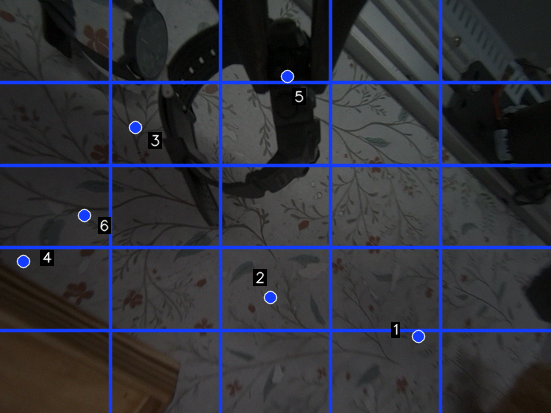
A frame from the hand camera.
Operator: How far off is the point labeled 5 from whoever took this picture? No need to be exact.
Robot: It's roughly 0.08 m from the lens.
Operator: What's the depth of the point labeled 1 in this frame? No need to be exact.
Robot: About 0.26 m from the camera.
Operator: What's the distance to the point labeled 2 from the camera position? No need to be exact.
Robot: It's 0.21 m away.
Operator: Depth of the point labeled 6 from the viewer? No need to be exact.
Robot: Estimated at 0.17 m.
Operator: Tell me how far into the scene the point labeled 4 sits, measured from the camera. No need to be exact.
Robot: It's roughly 0.17 m from the lens.
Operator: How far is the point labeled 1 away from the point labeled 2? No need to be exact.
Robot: Around 0.19 m.
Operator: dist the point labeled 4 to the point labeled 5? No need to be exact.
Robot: I get 0.21 m.
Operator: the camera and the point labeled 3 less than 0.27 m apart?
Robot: Yes.
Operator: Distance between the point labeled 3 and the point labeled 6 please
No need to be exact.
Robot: That's roughly 0.07 m.
